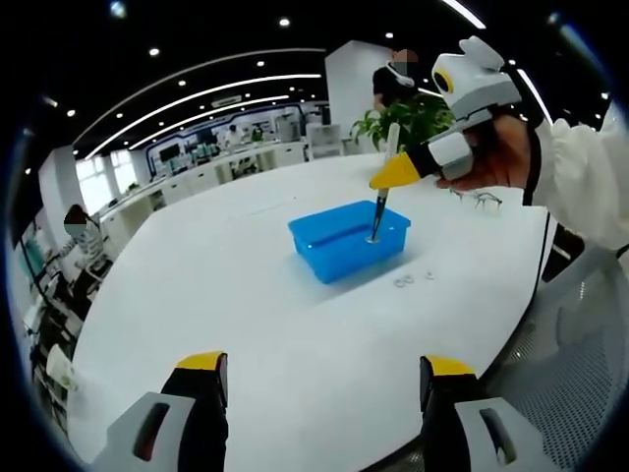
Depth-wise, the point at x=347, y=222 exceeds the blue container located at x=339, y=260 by 4.4 in.
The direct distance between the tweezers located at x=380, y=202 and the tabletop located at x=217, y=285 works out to 10.8 in.
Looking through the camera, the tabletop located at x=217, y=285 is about 12.0 in away.
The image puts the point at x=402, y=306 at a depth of 9.5 in.
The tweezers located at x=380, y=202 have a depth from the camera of 7.6 in.
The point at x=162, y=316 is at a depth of 9.9 in.
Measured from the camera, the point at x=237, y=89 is 140.7 in away.
